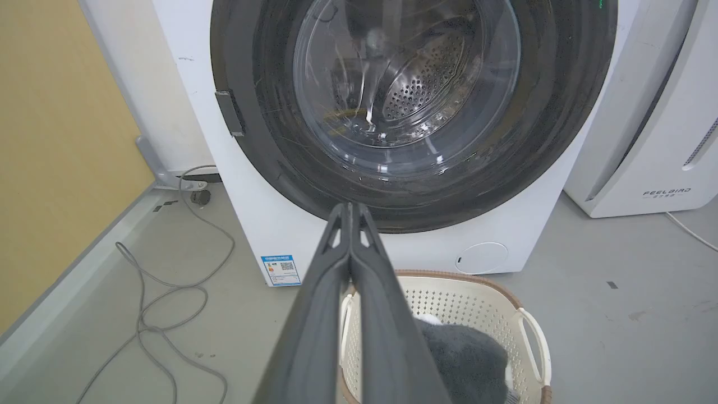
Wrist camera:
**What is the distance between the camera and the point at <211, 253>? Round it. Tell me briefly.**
In this image, the depth of the point at <211, 253> is roughly 32 inches.

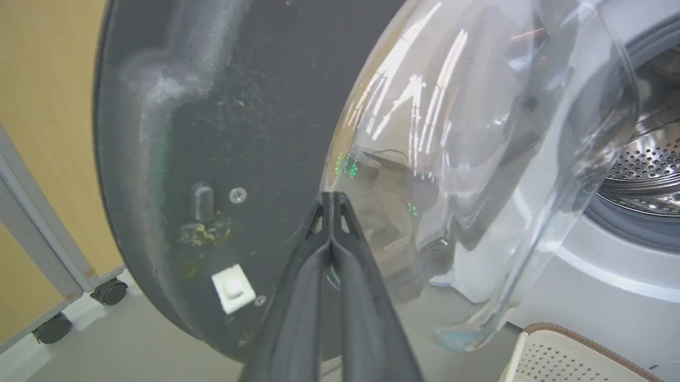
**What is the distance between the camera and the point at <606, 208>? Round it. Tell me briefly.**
In this image, the depth of the point at <606, 208> is roughly 15 inches.

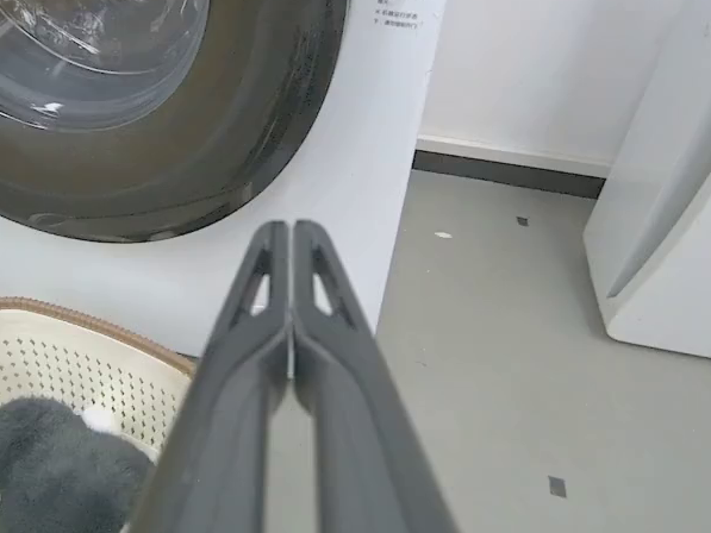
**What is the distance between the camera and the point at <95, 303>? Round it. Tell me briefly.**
In this image, the depth of the point at <95, 303> is roughly 25 inches.

